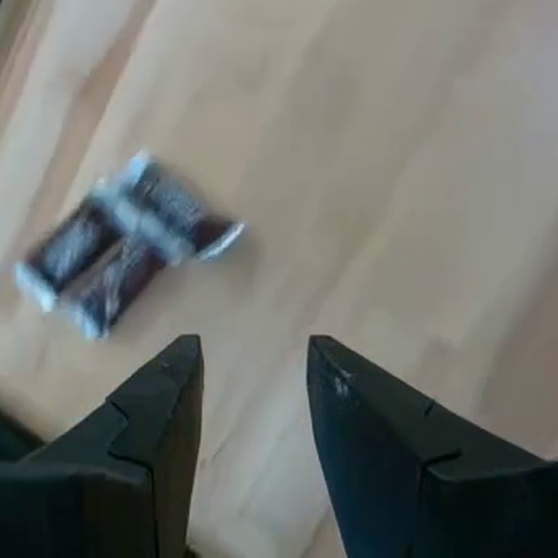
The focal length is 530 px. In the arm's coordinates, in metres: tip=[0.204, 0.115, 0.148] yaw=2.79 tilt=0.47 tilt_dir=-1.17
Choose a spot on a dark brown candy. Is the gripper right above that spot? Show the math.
Dark brown candy: at (52, 267)
Spot straight below the gripper: (341, 306)
Offset right in the picture ≈ -0.160 m
Offset up in the picture ≈ 0.020 m
Picture right, in the arm's axes = (cos(yaw), sin(yaw)) = (cos(2.79), sin(2.79)) = (-0.939, 0.344)
Picture up, in the arm's axes = (-sin(yaw), cos(yaw)) = (-0.344, -0.939)
Move = offset right × picture right + offset up × picture up = -0.160 × (-0.939, 0.344) + 0.020 × (-0.344, -0.939) = (0.143, -0.074) m
Goal = tip + move = (0.204, 0.115) + (0.143, -0.074) = (0.347, 0.041) m
Distance to move = √(0.143² + (-0.074)²) = 0.161 m
Lined up (within 0.02 m)? 0.161 ≥ 0.02, so no
